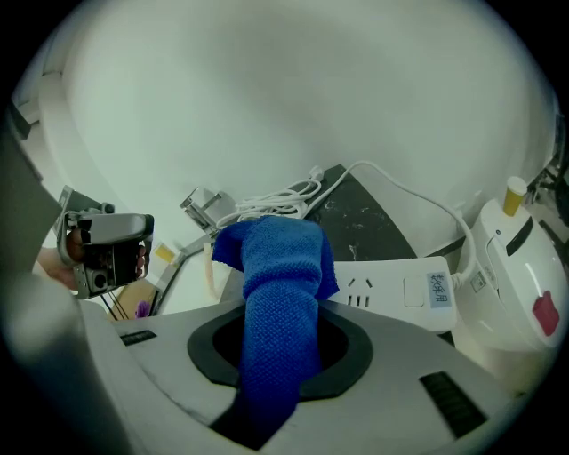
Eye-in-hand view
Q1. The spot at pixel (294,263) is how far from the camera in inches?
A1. 3.0 in

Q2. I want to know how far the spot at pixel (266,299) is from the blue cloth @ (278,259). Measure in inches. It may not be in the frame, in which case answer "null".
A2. 0.9 in

